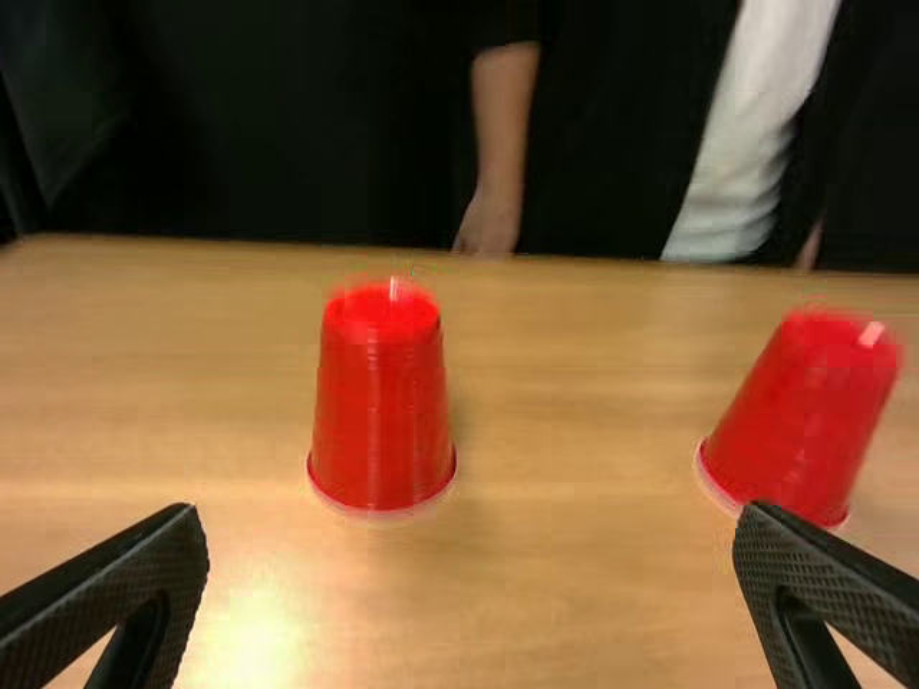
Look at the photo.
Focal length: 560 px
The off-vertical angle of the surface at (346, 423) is 7°.
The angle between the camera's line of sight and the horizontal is 33°.
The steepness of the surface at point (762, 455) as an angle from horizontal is 81°.
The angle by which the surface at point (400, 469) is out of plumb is 9°.
